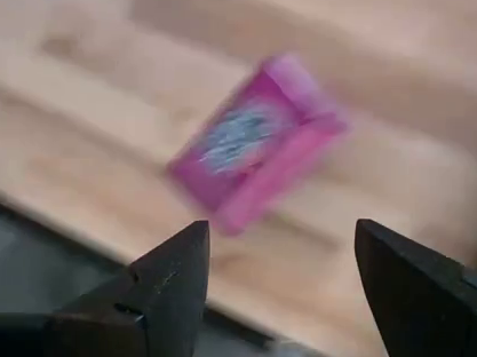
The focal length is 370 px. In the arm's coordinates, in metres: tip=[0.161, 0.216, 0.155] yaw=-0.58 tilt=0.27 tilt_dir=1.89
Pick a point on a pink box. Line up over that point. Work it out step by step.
Pink box: at (259, 145)
Going straight down, the gripper lands at: (315, 154)
Offset right in the picture ≈ -0.017 m
Offset up in the picture ≈ 0.020 m
Picture right, in the arm's axes = (cos(yaw), sin(yaw)) = (cos(-0.58), sin(-0.58)) = (0.836, -0.548)
Picture up, in the arm's axes = (-sin(yaw), cos(yaw)) = (0.548, 0.836)
Move = offset right × picture right + offset up × picture up = -0.017 × (0.836, -0.548) + 0.020 × (0.548, 0.836) = (-0.003, 0.026) m
Goal = tip + move = (0.161, 0.216) + (-0.003, 0.026) = (0.158, 0.242) m
Length of the move = √((-0.003)² + 0.026²) = 0.026 m
Lined up to begin with (within 0.02 m)? 0.026 ≥ 0.02, so no
